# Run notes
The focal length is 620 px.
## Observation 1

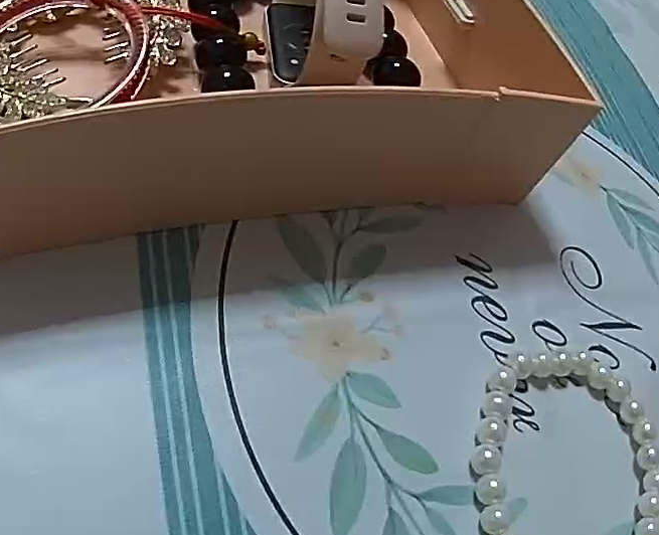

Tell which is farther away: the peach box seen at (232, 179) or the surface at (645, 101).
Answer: The surface at (645, 101)
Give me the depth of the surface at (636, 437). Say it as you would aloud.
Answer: Sixteen centimetres
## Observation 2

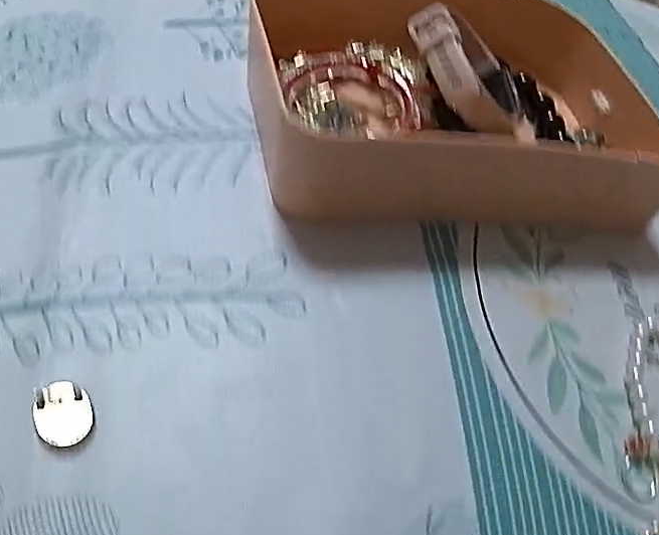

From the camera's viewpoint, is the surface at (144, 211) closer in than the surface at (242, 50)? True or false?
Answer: True
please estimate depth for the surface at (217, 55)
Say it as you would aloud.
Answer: Thirty centimetres
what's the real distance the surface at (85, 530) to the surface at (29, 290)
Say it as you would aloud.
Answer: Nine centimetres
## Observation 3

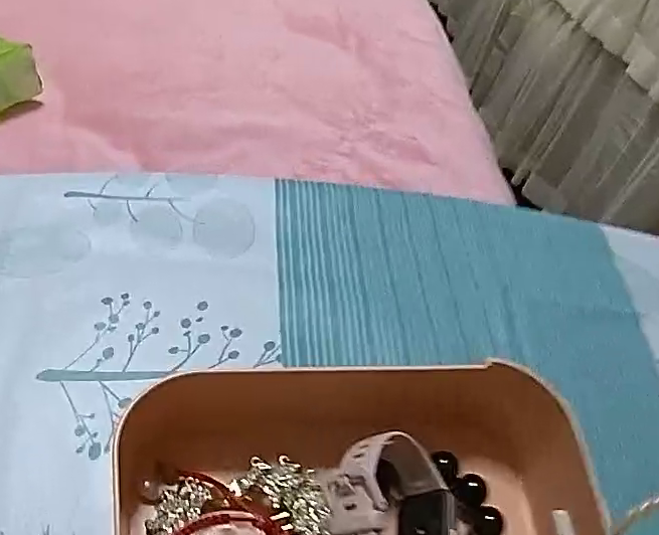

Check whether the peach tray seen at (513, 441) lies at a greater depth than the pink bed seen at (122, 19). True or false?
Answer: False
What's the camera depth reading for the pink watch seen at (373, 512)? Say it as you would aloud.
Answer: Eighteen centimetres
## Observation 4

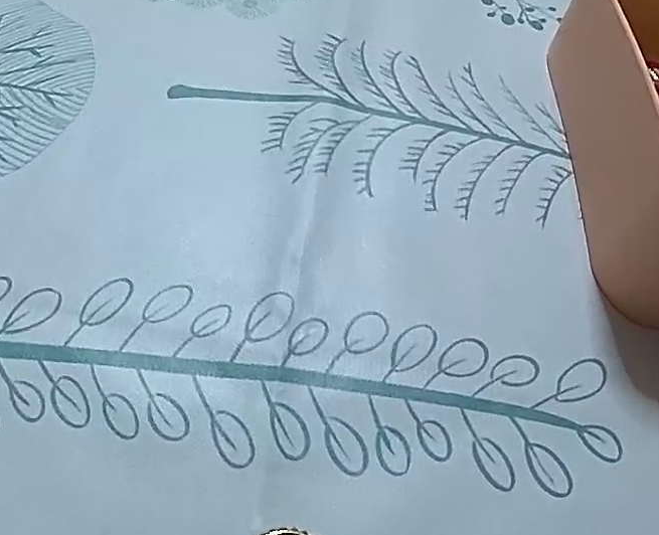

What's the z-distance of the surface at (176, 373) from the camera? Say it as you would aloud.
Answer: Fourteen centimetres
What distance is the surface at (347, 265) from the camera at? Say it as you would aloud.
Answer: Fifteen centimetres
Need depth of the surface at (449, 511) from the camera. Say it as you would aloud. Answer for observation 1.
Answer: Fourteen centimetres
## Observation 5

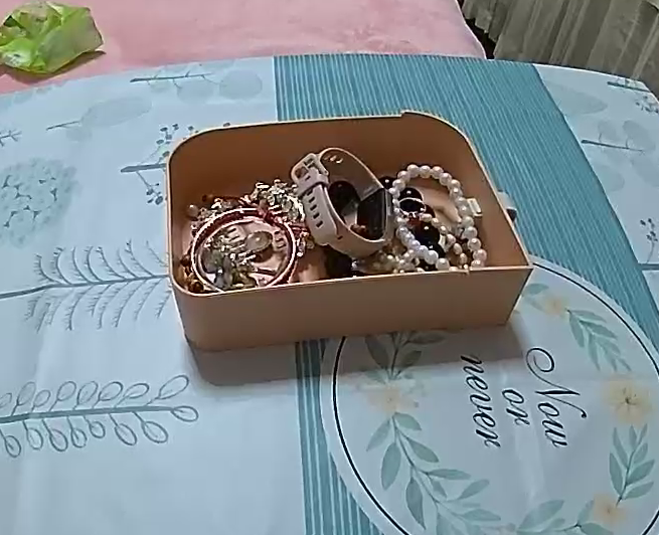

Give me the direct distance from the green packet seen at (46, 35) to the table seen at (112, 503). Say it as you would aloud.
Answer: Sixty-four centimetres
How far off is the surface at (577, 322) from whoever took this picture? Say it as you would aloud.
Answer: Thirty-five centimetres
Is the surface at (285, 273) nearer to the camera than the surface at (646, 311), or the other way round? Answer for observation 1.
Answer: The surface at (285, 273)
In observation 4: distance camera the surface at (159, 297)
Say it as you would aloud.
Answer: Fifteen centimetres
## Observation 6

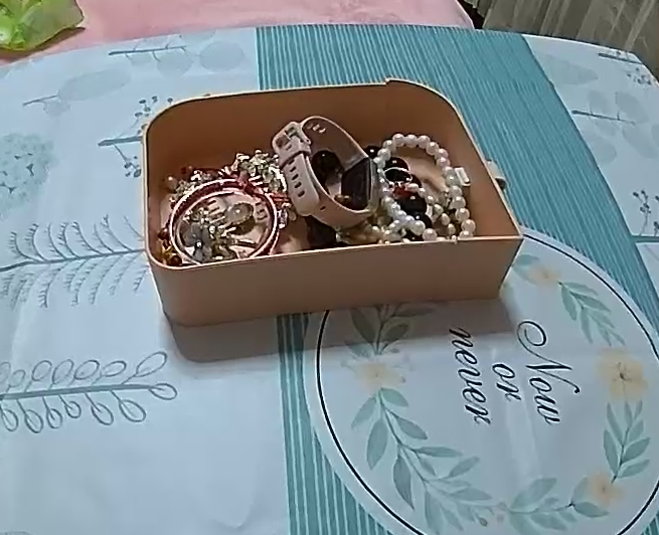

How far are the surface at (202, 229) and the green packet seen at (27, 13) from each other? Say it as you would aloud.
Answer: Fifty-four centimetres
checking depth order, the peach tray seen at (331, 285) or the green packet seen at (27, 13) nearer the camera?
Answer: The peach tray
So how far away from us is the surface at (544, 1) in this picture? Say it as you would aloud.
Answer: One hundred forty centimetres
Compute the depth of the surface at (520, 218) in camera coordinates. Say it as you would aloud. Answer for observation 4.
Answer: Seventeen centimetres
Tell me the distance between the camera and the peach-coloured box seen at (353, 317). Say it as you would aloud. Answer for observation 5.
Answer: Thirty-one centimetres
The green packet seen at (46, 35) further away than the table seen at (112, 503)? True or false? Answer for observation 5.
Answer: True
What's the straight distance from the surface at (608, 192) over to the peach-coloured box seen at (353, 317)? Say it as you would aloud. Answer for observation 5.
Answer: Twenty-four centimetres
